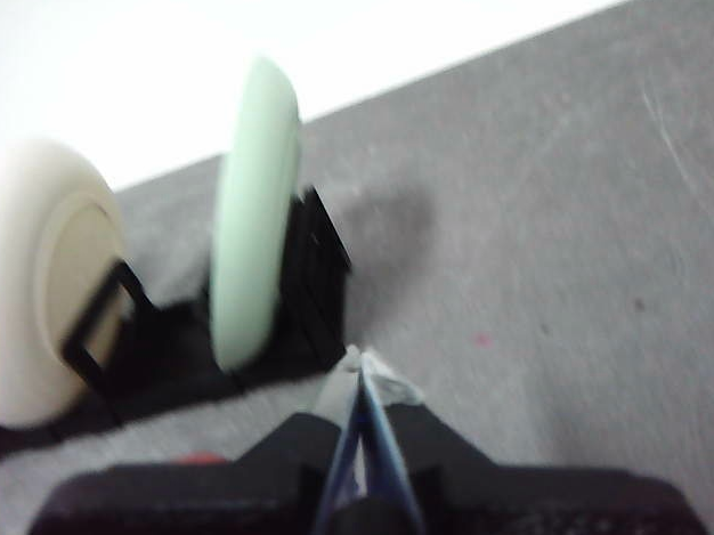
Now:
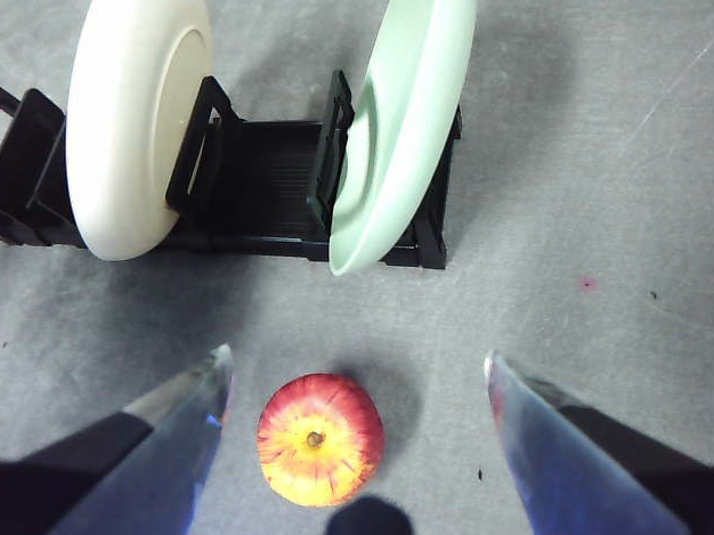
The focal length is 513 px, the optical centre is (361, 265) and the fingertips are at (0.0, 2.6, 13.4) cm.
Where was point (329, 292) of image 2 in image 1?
[233, 428]
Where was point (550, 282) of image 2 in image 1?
[447, 348]
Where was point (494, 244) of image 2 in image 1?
[391, 334]
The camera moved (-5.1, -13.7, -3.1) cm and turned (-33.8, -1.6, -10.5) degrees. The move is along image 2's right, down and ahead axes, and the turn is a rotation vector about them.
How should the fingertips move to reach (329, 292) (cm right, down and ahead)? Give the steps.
In image 1: (233, 428)
Lens distortion: small
Corrected for the turn = (233, 428) rotated by (33.8, 1.6, 10.5) degrees = (249, 93)
Shift in y = 93 − 292 = -199 px
Pixels from centre = 93 − 265 = -172 px
Depth = (focal length × move down − pixels from centre × move ahead) ÷ shift = (513 × (-13.7) − (-172) × (-3.1)) ÷ (-199) = (-7028.1 − 533.2) ÷ (-199) = -7561.3 ÷ (-199) = 38.0 cm
Right of the camera = (x − centre x) × depth ÷ focal length = (329 − 361) × 38.0 ÷ 513 = -2.4 cm
Down from the camera = (y − centre y) × depth ÷ focal length = (292 − 265) × 38.0 ÷ 513 = 2.0 cm
Offset = (right, down, depth) − fingertips = (-2.4, 2.0, 38.0) − (0.0, 2.6, 13.4) = (-2.4, -0.6, 24.6) cm
Between the fingers? no
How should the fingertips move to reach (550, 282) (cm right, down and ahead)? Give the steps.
In image 1: (447, 348)
Lens distortion: small
Corrected for the turn = (447, 348) rotated by (33.8, 1.6, 10.5) degrees = (481, 50)
Shift in y = 50 − 282 = -232 px
Pixels from centre = 50 − 265 = -215 px
Depth = (focal length × move down − pixels from centre × move ahead) ÷ shift = (513 × (-13.7) − (-215) × (-3.1)) ÷ (-232) = (-7028.1 − 666.5) ÷ (-232) = -7694.6 ÷ (-232) = 33.2 cm
Right of the camera = (x − centre x) × depth ÷ focal length = (550 − 361) × 33.2 ÷ 513 = 12.2 cm
Down from the camera = (y − centre y) × depth ÷ focal length = (282 − 265) × 33.2 ÷ 513 = 1.1 cm
Offset = (right, down, depth) − fingertips = (12.2, 1.1, 33.2) − (0.0, 2.6, 13.4) = (12.2, -1.5, 19.8) cm
Between the fingers? no
